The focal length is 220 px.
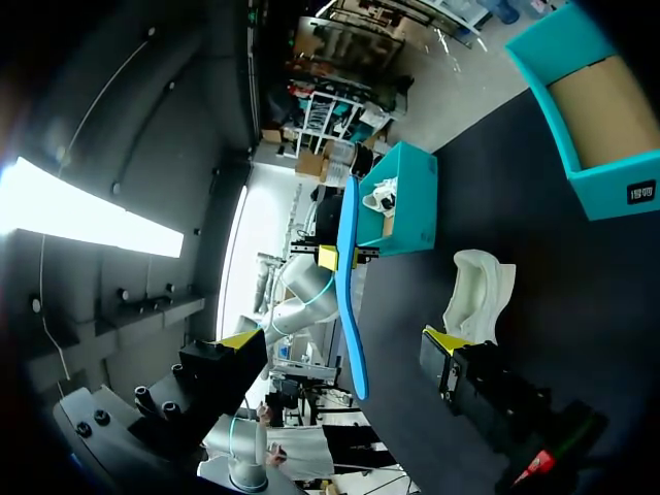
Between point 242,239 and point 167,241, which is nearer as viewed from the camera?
point 167,241

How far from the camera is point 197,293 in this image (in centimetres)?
415.7

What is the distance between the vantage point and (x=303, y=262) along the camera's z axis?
1.614ft

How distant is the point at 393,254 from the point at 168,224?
384.3 cm

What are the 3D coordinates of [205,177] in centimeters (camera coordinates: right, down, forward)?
(-300.3, -165.2, 380.2)

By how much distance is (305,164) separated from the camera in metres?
2.700

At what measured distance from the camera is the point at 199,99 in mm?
2324

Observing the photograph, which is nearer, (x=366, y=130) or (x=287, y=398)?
(x=366, y=130)

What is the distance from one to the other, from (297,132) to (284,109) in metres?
1.176

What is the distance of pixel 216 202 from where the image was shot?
14.246 feet

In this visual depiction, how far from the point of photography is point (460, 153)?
489 mm

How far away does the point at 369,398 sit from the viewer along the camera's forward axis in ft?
2.305

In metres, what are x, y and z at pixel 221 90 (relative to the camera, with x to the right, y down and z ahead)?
(-2.065, -2.751, 2.412)

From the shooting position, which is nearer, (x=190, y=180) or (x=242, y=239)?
(x=190, y=180)

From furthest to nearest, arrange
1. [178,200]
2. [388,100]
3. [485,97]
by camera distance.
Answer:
[178,200]
[388,100]
[485,97]

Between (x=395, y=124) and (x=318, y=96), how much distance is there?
1290mm

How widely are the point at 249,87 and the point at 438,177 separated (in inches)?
165.82

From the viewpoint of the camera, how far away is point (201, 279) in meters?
4.204

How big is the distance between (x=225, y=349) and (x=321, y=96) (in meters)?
3.546

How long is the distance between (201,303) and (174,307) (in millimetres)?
1351

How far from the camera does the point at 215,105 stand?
8.971ft

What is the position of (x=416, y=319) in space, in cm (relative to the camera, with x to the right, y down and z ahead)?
(20.4, 18.5, 57.5)

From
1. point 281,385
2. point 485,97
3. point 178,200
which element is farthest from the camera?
point 178,200
